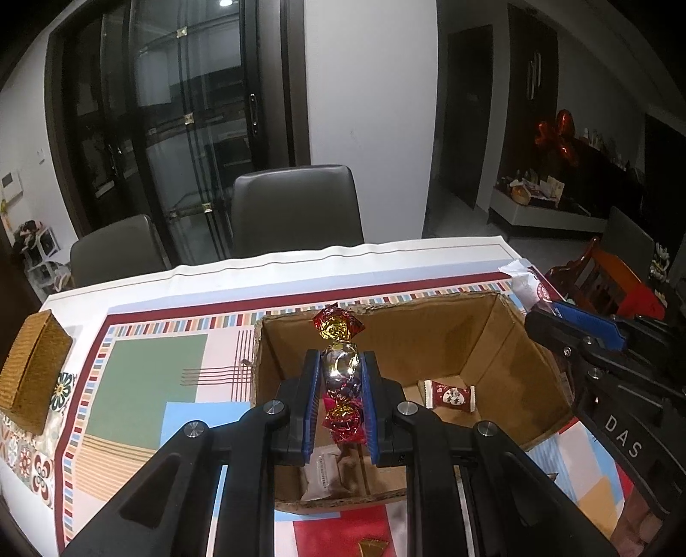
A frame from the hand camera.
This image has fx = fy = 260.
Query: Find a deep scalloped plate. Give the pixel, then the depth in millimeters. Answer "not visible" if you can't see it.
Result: not visible
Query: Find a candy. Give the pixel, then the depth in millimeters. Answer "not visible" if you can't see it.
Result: (341,373), 106 millimetres
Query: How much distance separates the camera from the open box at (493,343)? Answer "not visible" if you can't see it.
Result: 244 millimetres.
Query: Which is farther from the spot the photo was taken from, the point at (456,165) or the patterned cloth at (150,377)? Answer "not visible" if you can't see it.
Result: The point at (456,165).
